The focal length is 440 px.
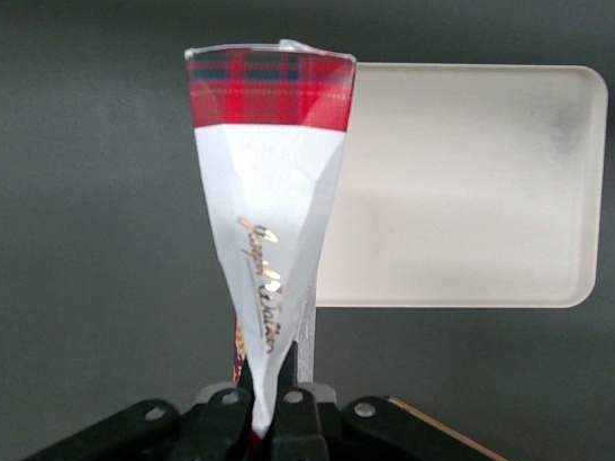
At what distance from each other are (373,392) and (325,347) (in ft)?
0.255

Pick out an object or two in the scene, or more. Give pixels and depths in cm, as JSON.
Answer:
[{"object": "cream tray", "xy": [468, 191], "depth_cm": 48.3}, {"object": "red cookie box", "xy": [271, 205], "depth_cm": 11.9}]

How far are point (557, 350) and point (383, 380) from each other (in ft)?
0.659

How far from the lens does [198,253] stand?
489 millimetres

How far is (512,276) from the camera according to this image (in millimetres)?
493

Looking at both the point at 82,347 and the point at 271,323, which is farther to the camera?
the point at 82,347

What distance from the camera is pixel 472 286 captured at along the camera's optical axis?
0.494m

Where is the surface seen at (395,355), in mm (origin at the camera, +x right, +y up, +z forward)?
(100, -143, 503)

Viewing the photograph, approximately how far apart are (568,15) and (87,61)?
0.521 meters

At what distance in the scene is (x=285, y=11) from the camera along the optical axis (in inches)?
18.13

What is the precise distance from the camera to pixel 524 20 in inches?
18.24

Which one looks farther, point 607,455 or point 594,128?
point 607,455

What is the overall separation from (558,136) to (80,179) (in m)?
0.530

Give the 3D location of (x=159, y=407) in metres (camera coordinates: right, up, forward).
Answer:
(-0.038, -0.045, 0.110)

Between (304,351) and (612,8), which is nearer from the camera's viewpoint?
(304,351)

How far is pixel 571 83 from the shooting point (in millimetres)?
471

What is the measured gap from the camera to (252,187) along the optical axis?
0.391ft

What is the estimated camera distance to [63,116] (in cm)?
47.1
